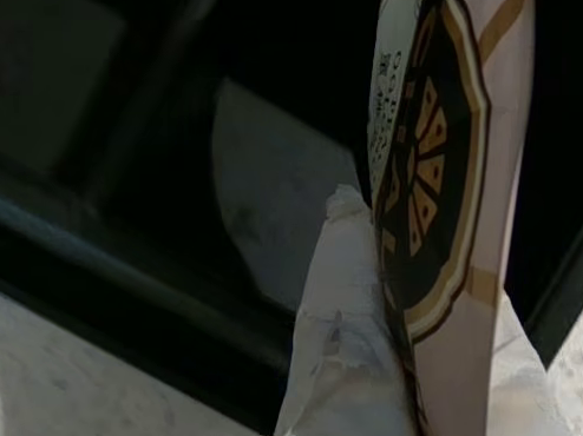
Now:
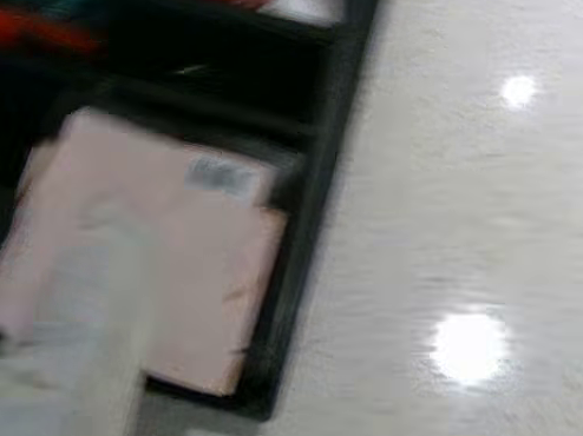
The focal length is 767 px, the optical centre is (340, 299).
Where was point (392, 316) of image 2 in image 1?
out of view
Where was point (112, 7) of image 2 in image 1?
out of view
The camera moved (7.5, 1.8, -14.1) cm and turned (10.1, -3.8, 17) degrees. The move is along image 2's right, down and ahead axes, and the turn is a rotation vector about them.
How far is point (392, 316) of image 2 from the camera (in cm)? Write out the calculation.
Match in image 1: out of view, so can't triangulate
Depth ≈ 34.9 cm
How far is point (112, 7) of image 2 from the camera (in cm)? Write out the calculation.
Match in image 1: out of view, so can't triangulate
Depth ≈ 28.3 cm
